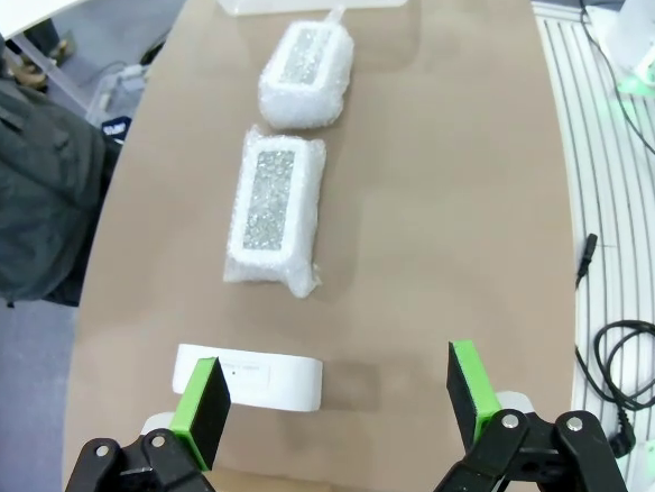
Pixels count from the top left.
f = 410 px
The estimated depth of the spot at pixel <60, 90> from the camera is 191.9cm.
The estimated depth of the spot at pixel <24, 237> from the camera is 51.9cm.
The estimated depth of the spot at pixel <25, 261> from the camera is 53.8cm.
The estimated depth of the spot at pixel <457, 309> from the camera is 39.5cm.
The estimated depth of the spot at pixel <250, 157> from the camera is 42.4cm.
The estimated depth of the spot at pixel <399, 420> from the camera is 37.1cm.
